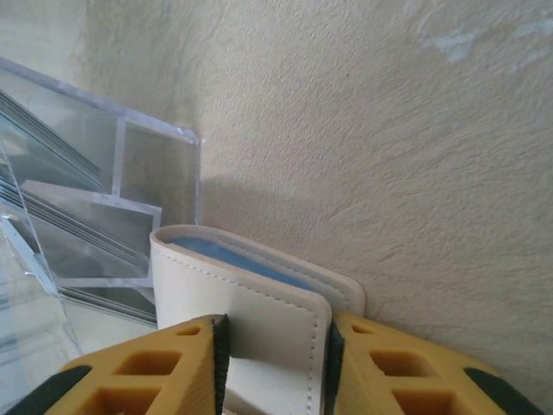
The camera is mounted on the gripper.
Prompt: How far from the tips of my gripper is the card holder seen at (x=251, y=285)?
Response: That's about 0.7 in.

